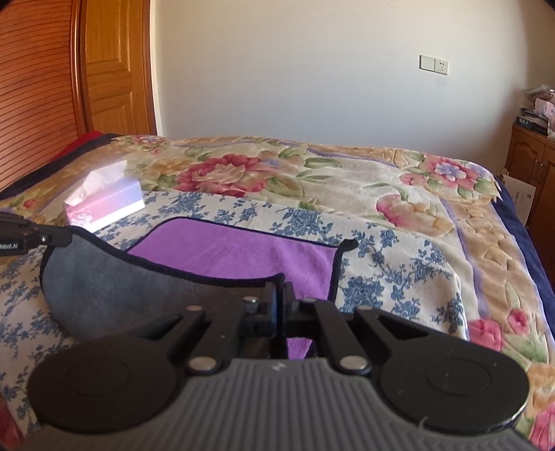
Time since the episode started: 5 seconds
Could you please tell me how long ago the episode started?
The episode started 5 seconds ago.
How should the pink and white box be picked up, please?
Gently, by its sides, without squeezing.
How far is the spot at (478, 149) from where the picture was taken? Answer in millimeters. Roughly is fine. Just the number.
1132
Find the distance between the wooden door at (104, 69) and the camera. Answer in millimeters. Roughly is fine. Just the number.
1131
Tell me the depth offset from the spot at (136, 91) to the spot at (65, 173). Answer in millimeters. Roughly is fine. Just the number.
-862
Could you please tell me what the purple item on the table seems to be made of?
Fabric, it seems.
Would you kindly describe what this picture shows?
A dark gripper reaches over a table with a floral cloth, where a purple cloth lies flat near a pink and white box, with a plain wall and wooden furniture behind.
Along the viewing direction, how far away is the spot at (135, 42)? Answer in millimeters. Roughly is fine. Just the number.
1262
